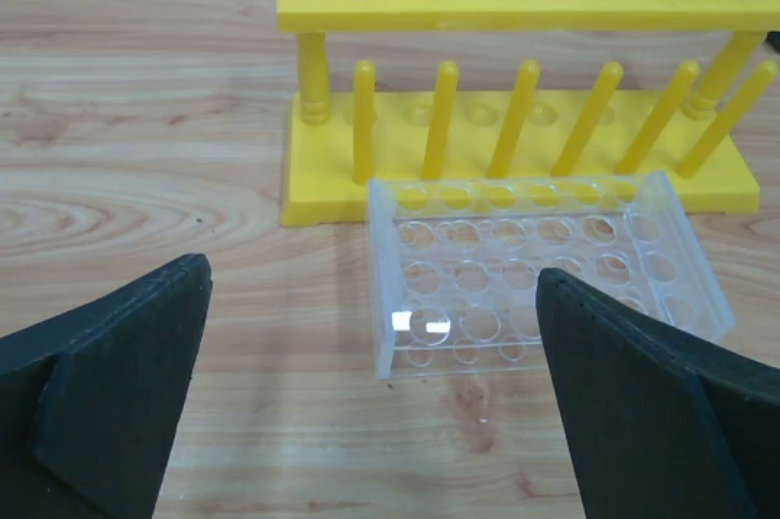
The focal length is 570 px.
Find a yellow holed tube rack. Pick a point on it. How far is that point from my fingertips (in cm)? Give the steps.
Where the fingertips would meet: pixel (372, 275), depth ≈ 14.9 cm
Yellow holed tube rack: pixel (444, 133), depth ≈ 24.3 cm
Ahead = object depth − fingertip depth = 24.3 − 14.9 = 9.4 cm
Right of the fingertips ≈ 3.1 cm
Down from the fingertips ≈ -4.9 cm
Distance = √(ahead² + right² + down²) = √(9.4² + 3.1² + (-4.9)²) = 11.0 cm
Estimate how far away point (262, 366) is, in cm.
22.6
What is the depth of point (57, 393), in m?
0.080
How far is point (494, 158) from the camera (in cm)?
26.2
